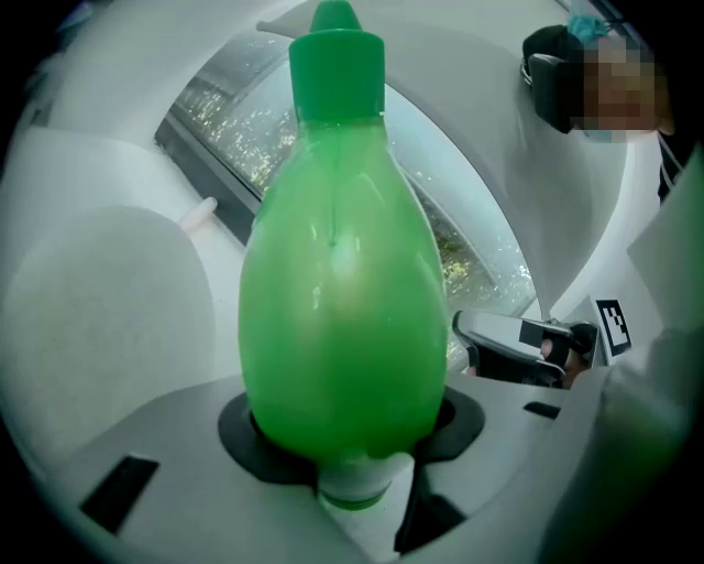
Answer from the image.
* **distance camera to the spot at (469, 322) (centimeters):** 11.8
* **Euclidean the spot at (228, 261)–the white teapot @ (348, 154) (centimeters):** not in view
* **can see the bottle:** yes
